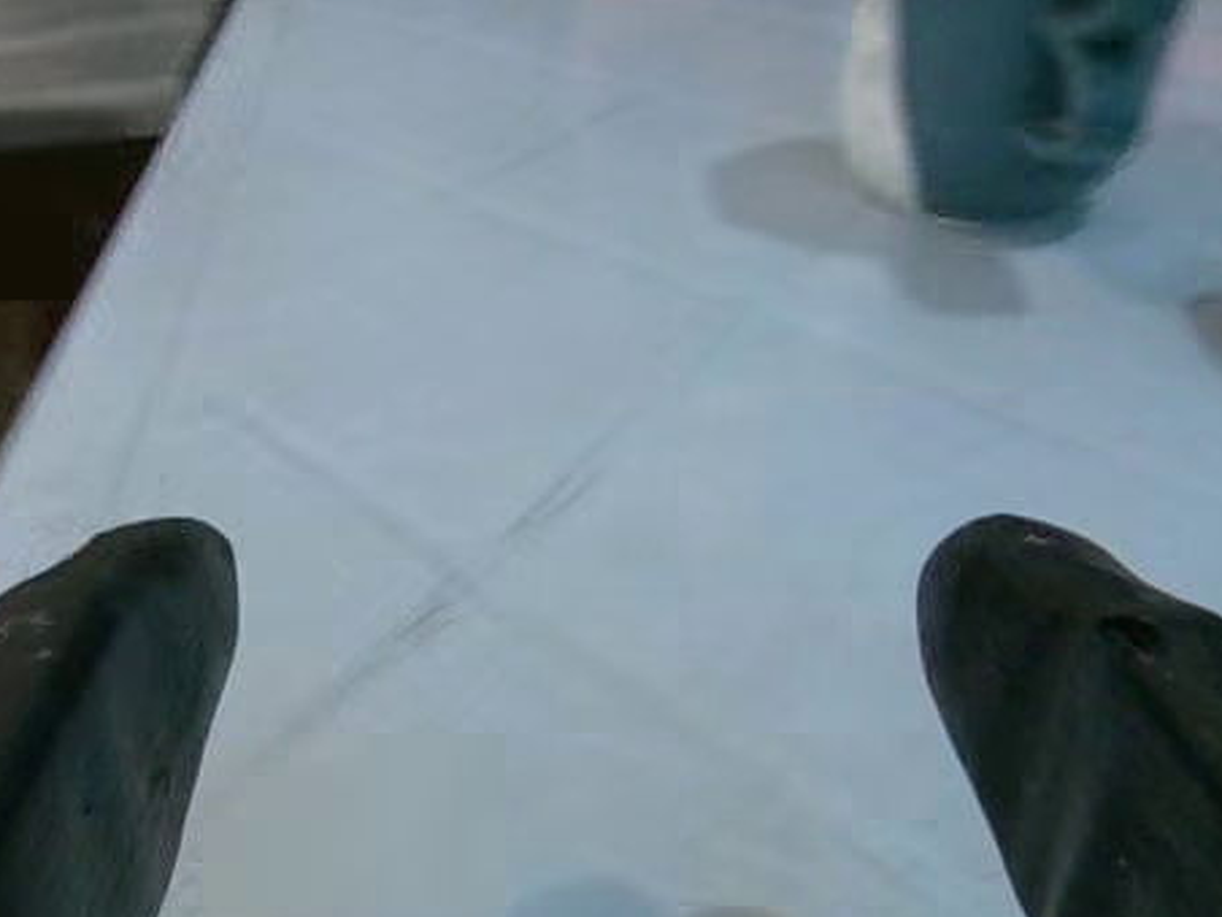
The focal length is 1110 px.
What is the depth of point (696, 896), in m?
0.145
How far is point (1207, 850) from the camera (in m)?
0.064
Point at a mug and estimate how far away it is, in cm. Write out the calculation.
Pixel: (1034, 31)
Endpoints: (855, 13), (1163, 53)
Span in pixels = sqrt((1163 - 855)^2 + (53 - 13)^2) = 311 px
Actual span: about 6.6 cm
Distance from the camera = focal length * actual span / span in pixels = 1110 * 6.6 / 311 = 23.6 cm
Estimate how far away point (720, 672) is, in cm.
17.5
